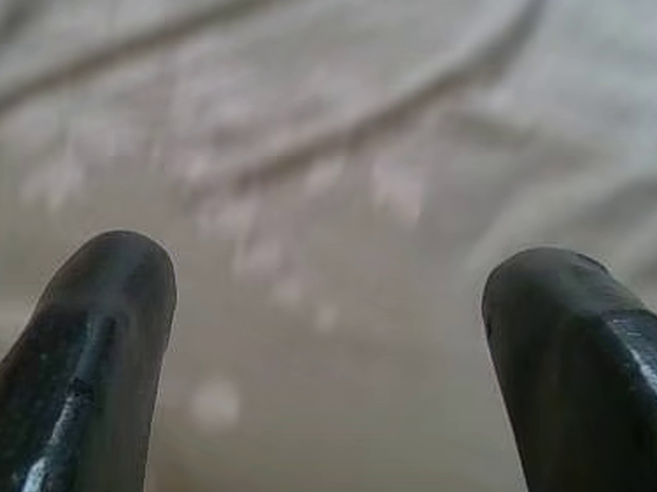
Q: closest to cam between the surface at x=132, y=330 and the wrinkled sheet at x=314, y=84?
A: the surface at x=132, y=330
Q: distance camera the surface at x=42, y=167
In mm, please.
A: 338 mm
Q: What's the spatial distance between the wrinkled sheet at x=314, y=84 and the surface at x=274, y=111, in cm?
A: 3.1 cm
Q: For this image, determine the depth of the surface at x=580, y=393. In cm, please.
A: 7.5 cm
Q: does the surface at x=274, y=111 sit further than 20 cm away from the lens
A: yes
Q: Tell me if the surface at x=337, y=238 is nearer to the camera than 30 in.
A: yes
